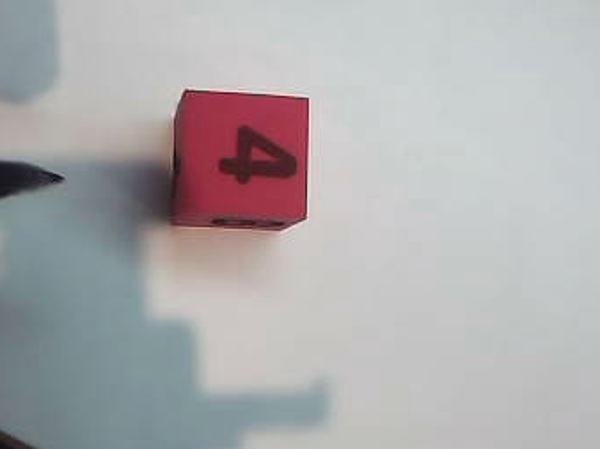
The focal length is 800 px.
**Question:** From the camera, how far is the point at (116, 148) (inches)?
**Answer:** Approx. 14.1 in.

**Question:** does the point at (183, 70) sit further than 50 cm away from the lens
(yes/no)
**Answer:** No.

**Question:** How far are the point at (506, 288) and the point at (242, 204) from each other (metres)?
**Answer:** Approx. 0.150 m.

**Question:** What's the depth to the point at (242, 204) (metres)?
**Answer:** Approx. 0.318 m.

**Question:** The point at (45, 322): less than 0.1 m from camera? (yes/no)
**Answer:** No.

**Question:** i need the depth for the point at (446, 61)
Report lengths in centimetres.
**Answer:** Approx. 39.9 cm.

